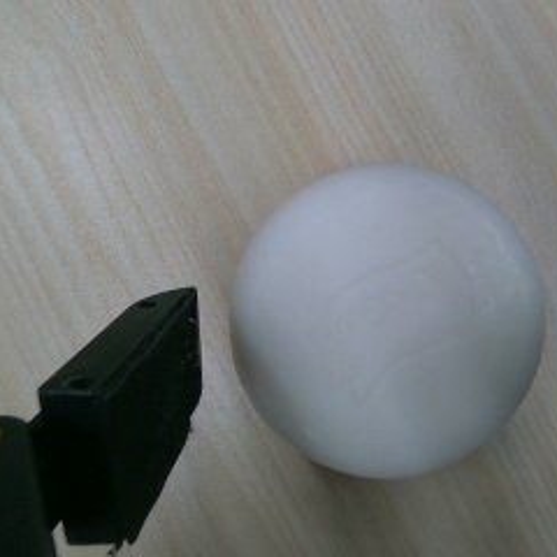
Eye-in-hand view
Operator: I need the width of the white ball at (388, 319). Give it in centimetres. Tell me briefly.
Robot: A gripper closing on the white ball at (388, 319) needs an opening of about 6.4 centimetres.
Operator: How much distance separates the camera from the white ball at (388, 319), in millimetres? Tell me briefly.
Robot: Measured from the camera, the white ball at (388, 319) is 100 millimetres away.
